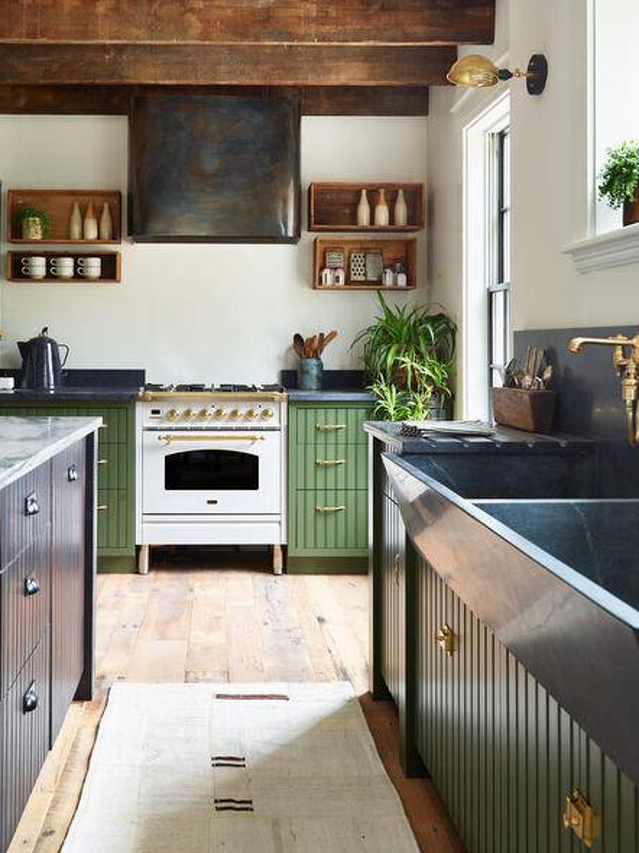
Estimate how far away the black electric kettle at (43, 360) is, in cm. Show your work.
Opposite edges: (44, 328), (43, 392)
Actual span: about 36.5 cm
Span in the image = sqrt((44 - 43)^2 + (392 - 328)^2) = 64 px
Focal length: about 830 px
Distance = focal length * actual span / span in the image = 830 * 36.5 / 64 = 473.4 cm
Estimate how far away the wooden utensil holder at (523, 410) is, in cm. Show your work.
Opposite edges: (491, 409), (556, 409)
Actual span: about 19.9 cm
Span in the image = 556 - 491 = 65 px
Distance = focal length * actual span / span in the image = 830 * 19.9 / 65 = 254.1 cm
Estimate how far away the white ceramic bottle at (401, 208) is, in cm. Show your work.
Opposite edges: (401, 188), (400, 227)
Actual span: about 23.2 cm
Span in the image = sqrt((401 - 400)^2 + (227 - 188)^2) = 39 px
Distance = focal length * actual span / span in the image = 830 * 23.2 / 39 = 493.7 cm
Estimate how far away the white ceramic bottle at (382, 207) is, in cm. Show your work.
Opposite edges: (381, 188), (381, 227)
Actual span: about 23.3 cm
Span in the image = 227 - 188 = 39 px
Distance = focal length * actual span / span in the image = 830 * 23.3 / 39 = 495.9 cm
